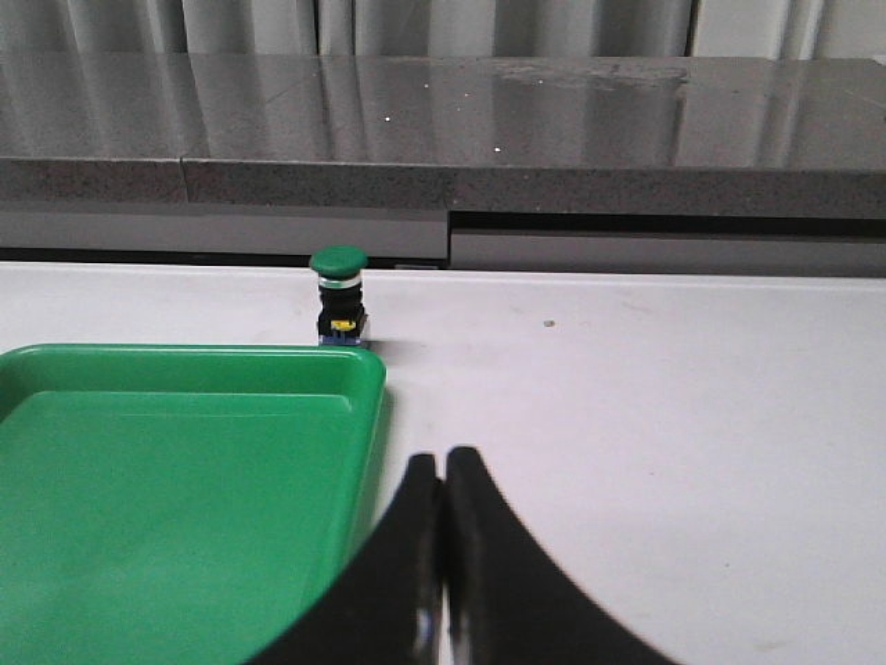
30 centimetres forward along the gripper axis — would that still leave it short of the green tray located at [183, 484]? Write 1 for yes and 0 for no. 0
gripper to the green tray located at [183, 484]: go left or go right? left
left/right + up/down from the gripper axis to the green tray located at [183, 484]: left: 14.1 centimetres / down: 14.4 centimetres
